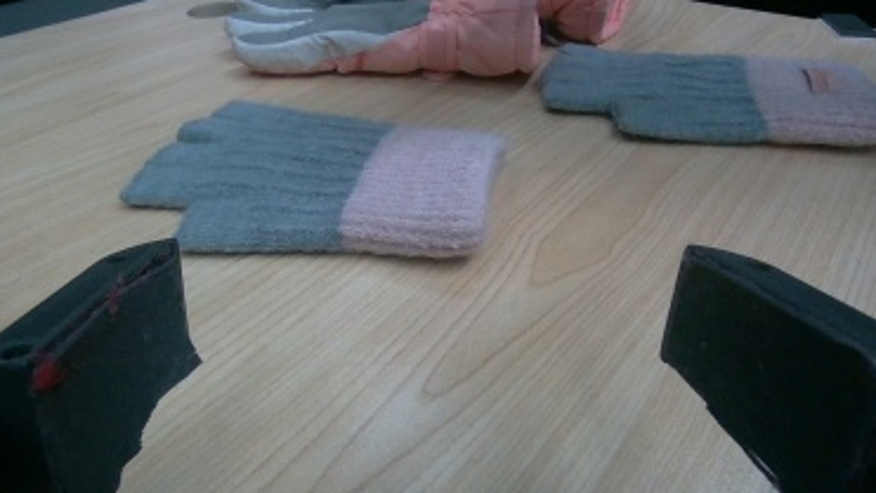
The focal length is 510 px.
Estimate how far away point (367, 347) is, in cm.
15.9
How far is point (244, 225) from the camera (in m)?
0.20
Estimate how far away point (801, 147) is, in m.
0.24
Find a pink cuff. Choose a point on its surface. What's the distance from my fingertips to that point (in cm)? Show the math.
Where the fingertips would meet: pixel (421, 279), depth ≈ 11.4 cm
Pink cuff: pixel (423, 194), depth ≈ 19.5 cm
Forward = object depth − fingertip depth = 19.5 − 11.4 = 8.1 cm
Right of the fingertips ≈ 0.8 cm
Down from the fingertips ≈ -2.7 cm
Straight-line distance = √(forward² + right² + down²) = √(8.1² + 0.8² + (-2.7)²) = 8.6 cm
